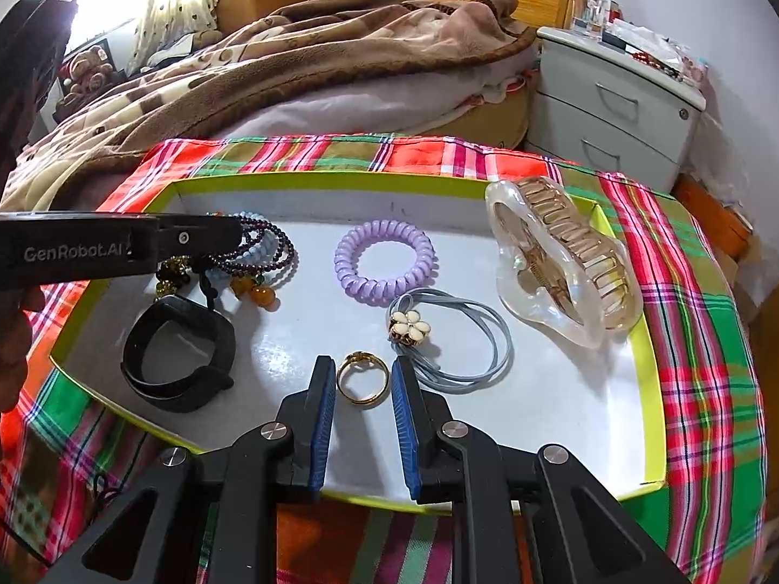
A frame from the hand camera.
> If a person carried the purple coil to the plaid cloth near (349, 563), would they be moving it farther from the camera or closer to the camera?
Closer.
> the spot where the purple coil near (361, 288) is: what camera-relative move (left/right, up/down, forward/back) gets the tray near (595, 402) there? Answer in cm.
Left by 10.3 centimeters, then up by 5.0 centimeters, then forward by 4.4 centimeters.
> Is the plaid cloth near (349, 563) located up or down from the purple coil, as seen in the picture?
Down.
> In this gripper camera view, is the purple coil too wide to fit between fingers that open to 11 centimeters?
No.
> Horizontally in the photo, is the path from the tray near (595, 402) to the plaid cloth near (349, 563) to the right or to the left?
Left.
